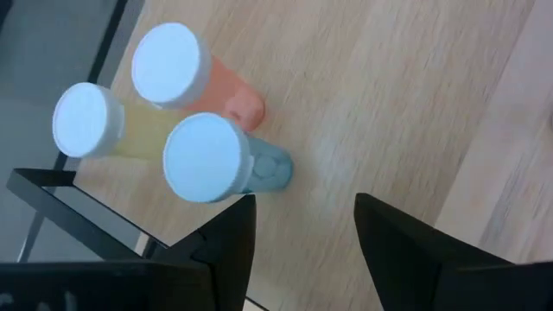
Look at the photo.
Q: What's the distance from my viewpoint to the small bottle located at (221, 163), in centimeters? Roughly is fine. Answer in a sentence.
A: I'd estimate 8 centimeters.
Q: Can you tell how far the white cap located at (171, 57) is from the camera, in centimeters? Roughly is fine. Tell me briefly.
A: Roughly 9 centimeters from the viewpoint.
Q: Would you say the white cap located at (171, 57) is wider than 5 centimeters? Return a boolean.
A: false
